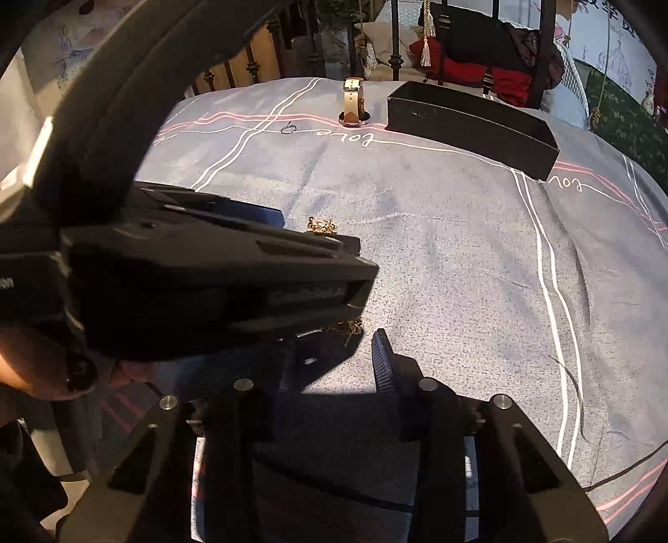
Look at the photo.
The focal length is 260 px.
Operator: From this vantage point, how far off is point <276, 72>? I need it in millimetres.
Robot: 595
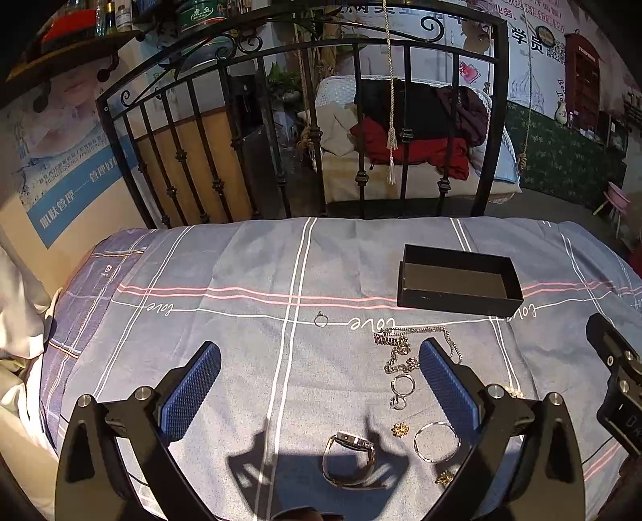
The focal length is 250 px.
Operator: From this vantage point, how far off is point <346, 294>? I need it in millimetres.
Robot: 368
